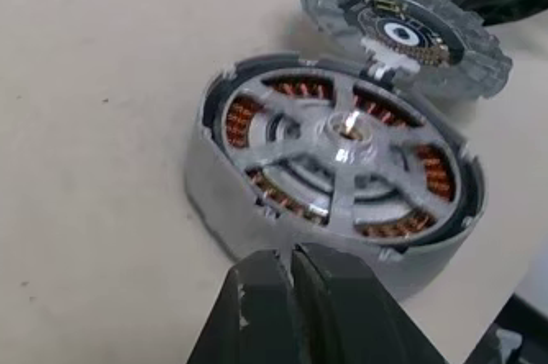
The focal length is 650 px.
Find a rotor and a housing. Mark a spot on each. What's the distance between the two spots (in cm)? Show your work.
Rotor: pixel (348, 146), depth ≈ 20.0 cm
Housing: pixel (230, 184), depth ≈ 17.9 cm
Gap in the image plane ≈ 3.9 cm
Depth gap = 20.0 - 17.9 = 2.1 cm
Distance = sqrt(gap in the image plane^2 + depth gap^2) = sqrt(3.9^2 + 2.1^2) = 4.4 cm
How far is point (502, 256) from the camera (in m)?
0.215
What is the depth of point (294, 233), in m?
0.173
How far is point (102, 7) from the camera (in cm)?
25.6
